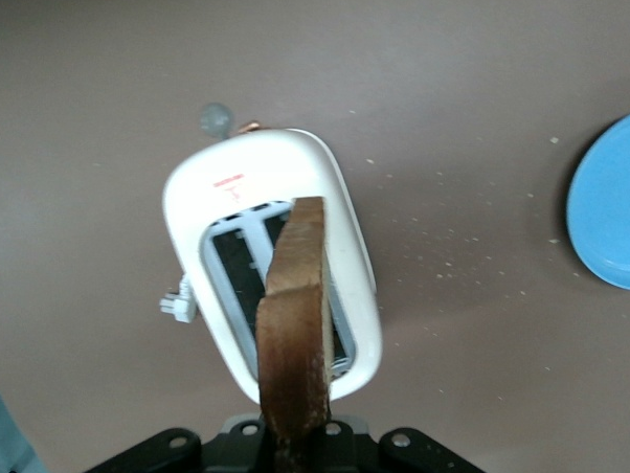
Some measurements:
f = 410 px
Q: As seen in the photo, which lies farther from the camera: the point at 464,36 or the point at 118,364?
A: the point at 118,364
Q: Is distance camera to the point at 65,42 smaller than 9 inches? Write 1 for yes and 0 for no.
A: 0
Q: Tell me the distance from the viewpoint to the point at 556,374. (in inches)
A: roughly 19.1 inches
